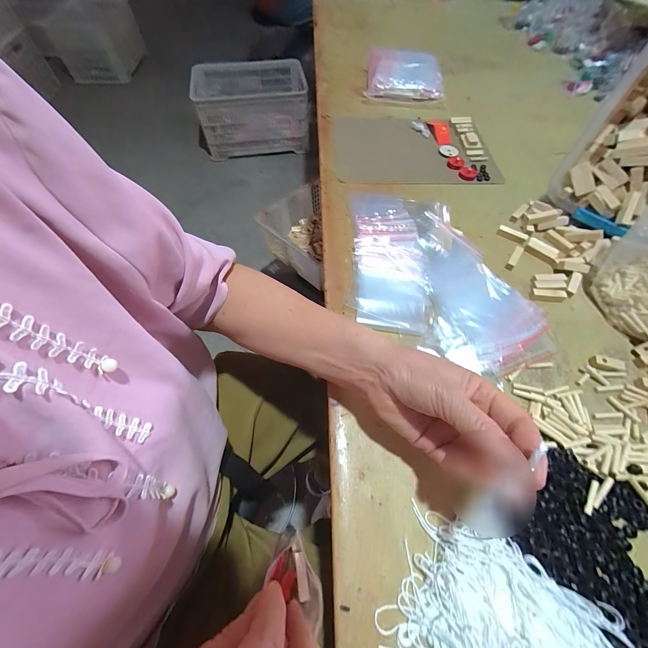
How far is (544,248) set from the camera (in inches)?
16.39

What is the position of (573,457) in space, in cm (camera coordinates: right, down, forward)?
(23.5, 12.6, 27.6)

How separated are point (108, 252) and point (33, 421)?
0.374 ft

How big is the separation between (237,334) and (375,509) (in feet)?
0.73

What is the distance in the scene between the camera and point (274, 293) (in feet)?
1.07

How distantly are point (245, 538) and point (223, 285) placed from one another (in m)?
0.34

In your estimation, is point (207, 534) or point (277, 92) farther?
point (277, 92)

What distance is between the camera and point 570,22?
95.2 cm

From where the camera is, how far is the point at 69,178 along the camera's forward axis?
0.591 ft

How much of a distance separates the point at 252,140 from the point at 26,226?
82.50 inches

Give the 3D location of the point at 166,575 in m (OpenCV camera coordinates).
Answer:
(-0.144, 0.231, 0.268)

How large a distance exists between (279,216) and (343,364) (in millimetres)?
1022

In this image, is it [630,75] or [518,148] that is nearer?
[630,75]

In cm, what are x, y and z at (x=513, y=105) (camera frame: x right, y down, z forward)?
(47.9, -55.2, 73.8)

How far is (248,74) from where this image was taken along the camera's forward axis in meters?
1.92

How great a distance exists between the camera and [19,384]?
0.495 ft

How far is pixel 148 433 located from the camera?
242 mm

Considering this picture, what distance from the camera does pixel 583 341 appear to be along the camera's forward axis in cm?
35.1

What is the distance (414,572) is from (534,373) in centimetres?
23.6

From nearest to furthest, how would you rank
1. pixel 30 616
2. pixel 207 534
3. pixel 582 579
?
1. pixel 30 616
2. pixel 582 579
3. pixel 207 534

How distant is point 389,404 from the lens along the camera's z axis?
238mm

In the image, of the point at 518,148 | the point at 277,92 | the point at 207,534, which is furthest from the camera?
the point at 277,92

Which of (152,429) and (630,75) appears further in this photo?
(630,75)
